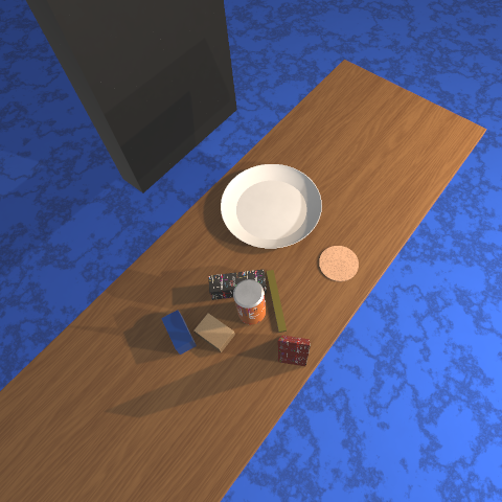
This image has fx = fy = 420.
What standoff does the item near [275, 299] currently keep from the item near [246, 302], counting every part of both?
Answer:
About 20mm.
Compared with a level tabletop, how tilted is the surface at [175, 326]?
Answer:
About 0°.
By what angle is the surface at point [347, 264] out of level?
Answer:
About 0°.
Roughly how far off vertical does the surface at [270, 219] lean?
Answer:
About 90°.
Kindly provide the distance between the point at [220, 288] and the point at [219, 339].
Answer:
About 117mm.
